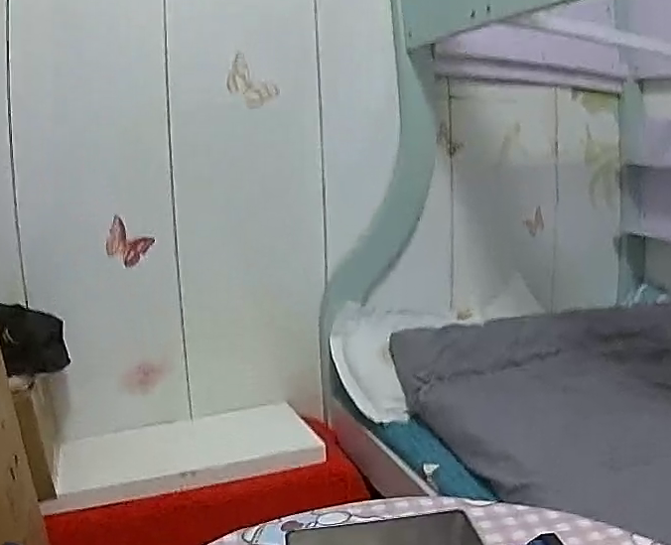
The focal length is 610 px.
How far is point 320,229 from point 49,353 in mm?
764

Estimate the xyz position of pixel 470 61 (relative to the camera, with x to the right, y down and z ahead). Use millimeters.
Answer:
(397, -622, 1691)

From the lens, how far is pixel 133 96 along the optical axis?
1.417m

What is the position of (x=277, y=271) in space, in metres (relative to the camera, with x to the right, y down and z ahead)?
(-0.152, -0.004, 1.616)

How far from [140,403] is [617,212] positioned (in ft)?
5.502

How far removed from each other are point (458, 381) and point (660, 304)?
2.617 ft

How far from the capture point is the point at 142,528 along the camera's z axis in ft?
3.893

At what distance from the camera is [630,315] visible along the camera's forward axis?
1.620 meters

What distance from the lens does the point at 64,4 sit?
1316 millimetres

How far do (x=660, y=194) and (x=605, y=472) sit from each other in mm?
1257

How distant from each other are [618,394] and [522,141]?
2.860 feet

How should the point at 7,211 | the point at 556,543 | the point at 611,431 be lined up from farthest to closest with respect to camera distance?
1. the point at 7,211
2. the point at 611,431
3. the point at 556,543

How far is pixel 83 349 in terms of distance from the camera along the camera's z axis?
1.452 meters

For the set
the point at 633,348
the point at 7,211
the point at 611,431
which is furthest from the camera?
the point at 633,348

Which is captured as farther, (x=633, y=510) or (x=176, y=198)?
(x=176, y=198)

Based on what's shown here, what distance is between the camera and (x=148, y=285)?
1.494 metres

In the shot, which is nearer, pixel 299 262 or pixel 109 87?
pixel 109 87

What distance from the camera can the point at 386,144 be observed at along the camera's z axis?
1673mm

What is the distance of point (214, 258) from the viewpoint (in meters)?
1.550

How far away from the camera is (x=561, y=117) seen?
1.865 meters

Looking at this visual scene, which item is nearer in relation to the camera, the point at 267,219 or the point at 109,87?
the point at 109,87

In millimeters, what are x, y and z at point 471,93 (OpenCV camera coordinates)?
(405, -535, 1740)

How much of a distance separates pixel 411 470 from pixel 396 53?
3.599 ft
